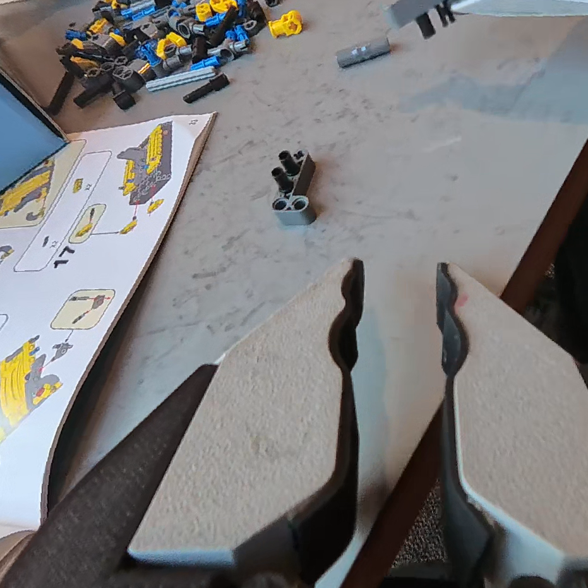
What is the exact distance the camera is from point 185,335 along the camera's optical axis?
0.634ft

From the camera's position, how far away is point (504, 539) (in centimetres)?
6.1

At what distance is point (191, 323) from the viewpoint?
0.639 ft

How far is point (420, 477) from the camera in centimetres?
13.6

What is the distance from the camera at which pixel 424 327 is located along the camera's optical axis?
15.1cm

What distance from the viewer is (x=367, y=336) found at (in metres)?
0.159

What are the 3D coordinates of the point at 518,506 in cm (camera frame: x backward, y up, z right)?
(-6.3, -2.9, 3.1)

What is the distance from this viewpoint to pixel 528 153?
0.548 feet

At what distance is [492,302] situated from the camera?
10.5cm

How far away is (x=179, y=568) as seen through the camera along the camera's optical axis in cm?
6.6
